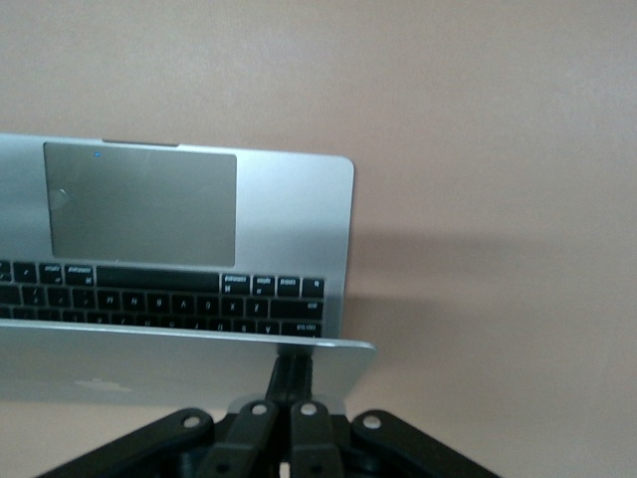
How far does the spot at (x=511, y=97) sit from the spot at (x=223, y=311) in cm? -> 27.0 cm.
Which one is farther, camera-wise: the spot at (x=470, y=51) or the spot at (x=524, y=457)? -> The spot at (x=524, y=457).
Find the depth of the spot at (x=511, y=97). (Unit: cm) -> 28.2 cm.
Not the pixel distance, the real one: how far is the spot at (x=470, y=51) from the spot at (x=130, y=214) in cm? -> 27.3 cm.
Estimate how far from the lens the spot at (x=191, y=283) is. (Unit: cm) -> 29.5 cm.
